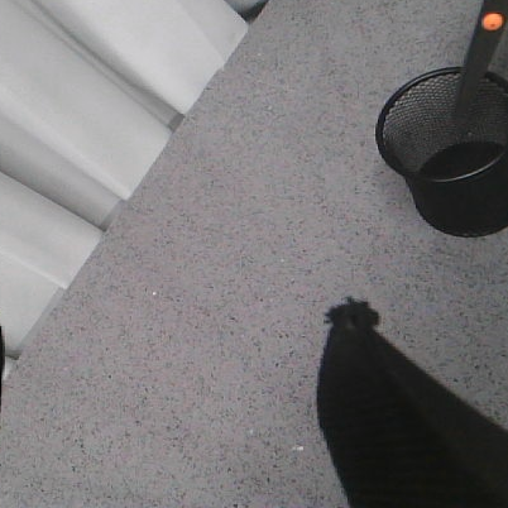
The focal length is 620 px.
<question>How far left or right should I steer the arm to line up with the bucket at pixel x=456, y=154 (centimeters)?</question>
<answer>23.6 right</answer>
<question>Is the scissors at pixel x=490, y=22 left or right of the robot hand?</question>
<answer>right</answer>
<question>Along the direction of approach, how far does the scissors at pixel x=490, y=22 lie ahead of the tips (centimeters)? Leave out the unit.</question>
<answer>25.3</answer>
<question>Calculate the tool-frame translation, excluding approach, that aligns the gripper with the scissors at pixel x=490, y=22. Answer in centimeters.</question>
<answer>18.3 right / 3.2 up</answer>
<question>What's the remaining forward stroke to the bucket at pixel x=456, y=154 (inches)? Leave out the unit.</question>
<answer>14.5</answer>
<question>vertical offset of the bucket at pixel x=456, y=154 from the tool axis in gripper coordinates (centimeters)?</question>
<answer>8.3 down</answer>
